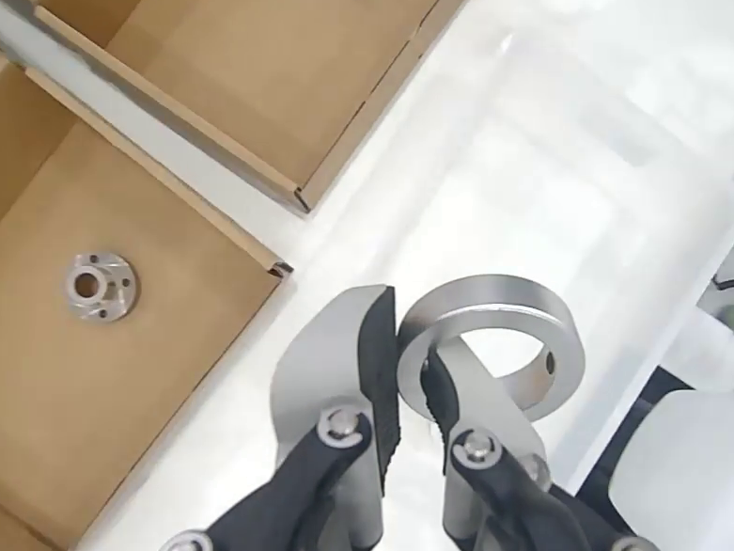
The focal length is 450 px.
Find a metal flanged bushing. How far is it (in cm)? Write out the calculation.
Location: (100, 283)
Endpoints: (101, 251), (101, 322)
Size in the image = 322 - 251 = 71 px
True size ~ 5.4 cm
Distance from the camera = focal length * true size / size in the image = 450 * 5.4 / 71 = 34.2 cm
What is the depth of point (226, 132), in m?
0.347
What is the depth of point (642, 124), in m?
0.381
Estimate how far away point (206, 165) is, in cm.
34.9
